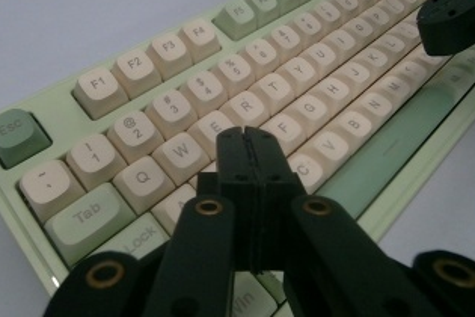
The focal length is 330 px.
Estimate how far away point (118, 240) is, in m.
0.11
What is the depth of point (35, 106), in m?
0.14
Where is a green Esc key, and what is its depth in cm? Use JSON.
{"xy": [18, 139], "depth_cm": 12.3}
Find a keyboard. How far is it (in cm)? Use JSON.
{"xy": [300, 62], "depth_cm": 16.8}
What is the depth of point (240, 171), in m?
0.08
